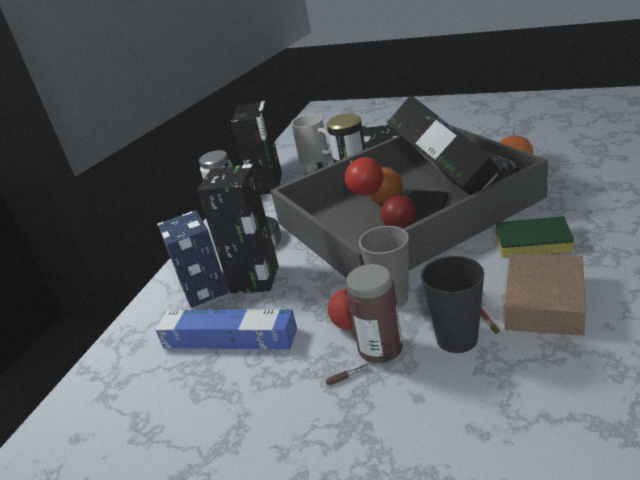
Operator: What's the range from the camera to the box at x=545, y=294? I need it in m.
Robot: 0.820
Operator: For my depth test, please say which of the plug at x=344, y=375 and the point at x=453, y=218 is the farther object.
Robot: point at x=453, y=218
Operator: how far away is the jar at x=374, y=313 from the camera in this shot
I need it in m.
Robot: 0.771
